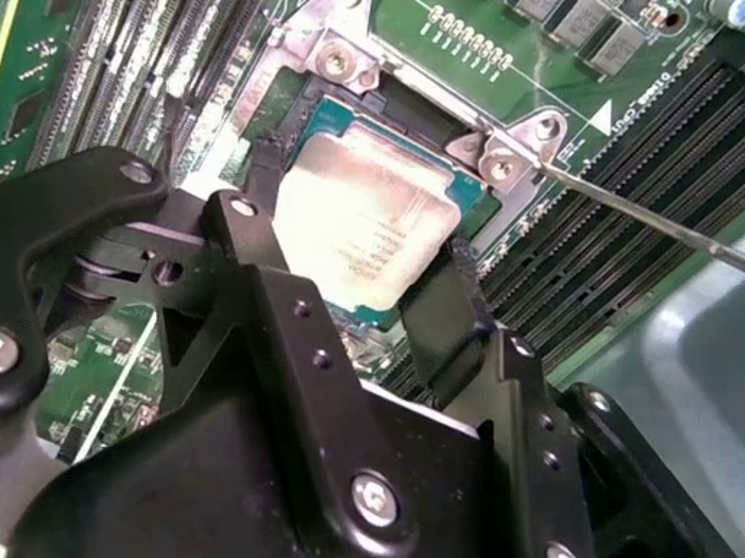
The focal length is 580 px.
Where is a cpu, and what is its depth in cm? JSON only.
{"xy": [381, 210], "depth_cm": 13.6}
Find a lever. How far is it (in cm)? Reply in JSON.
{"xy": [663, 226], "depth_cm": 9.9}
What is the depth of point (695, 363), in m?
0.15
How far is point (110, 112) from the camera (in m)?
0.14
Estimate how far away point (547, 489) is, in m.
0.08
